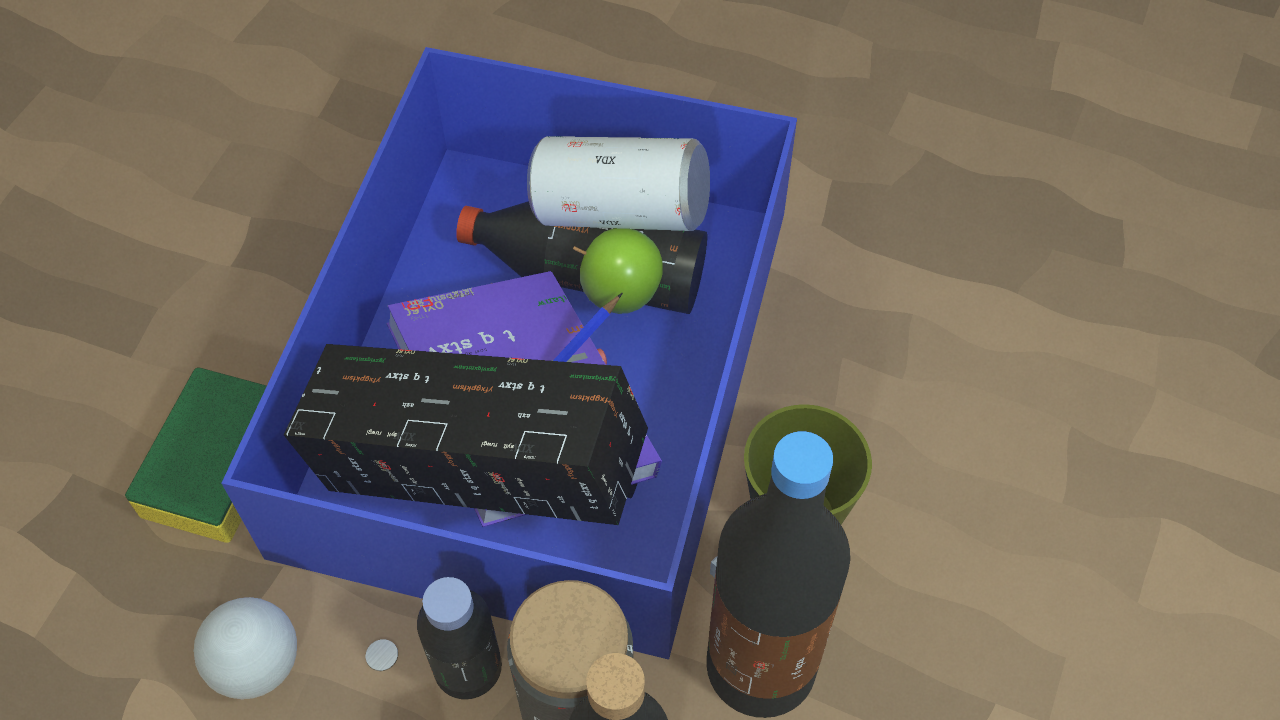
As for the coin at (381, 655) and the jar at (562, 645), the farther away is the coin.
Looking through the camera, the box at (471, 431) is about 865 mm away.
The box at (471, 431) and the bottle at (459, 639) are 131 mm apart.
The camera is separated from the bottle at (459, 639) by 874 mm.
The estimated width of the box at (471, 431) is 99 mm.
The estimated length of the box at (471, 431) is 226 mm.
